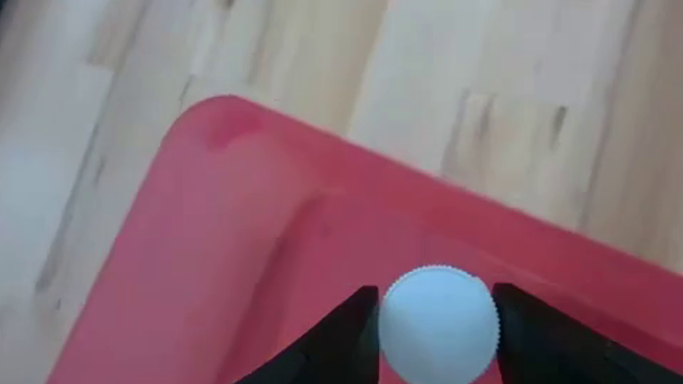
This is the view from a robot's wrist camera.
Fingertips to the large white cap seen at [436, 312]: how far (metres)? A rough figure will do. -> 0.01 m
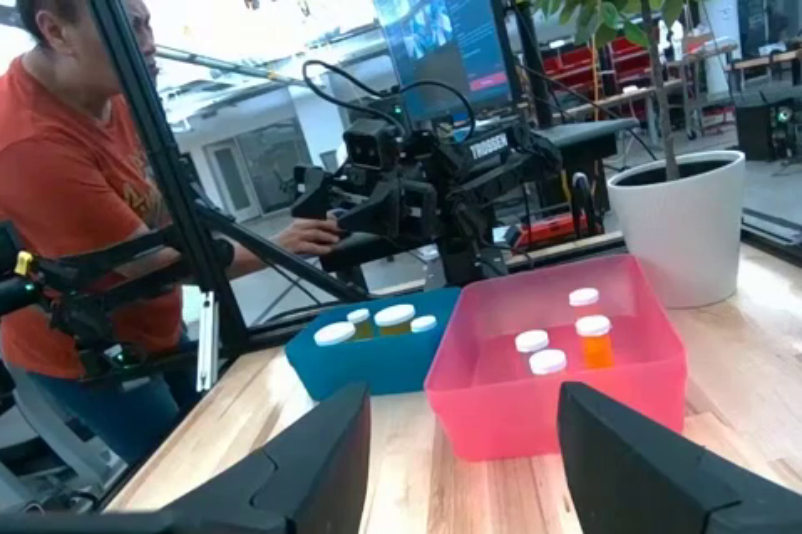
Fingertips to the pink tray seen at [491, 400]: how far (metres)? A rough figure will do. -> 0.31 m
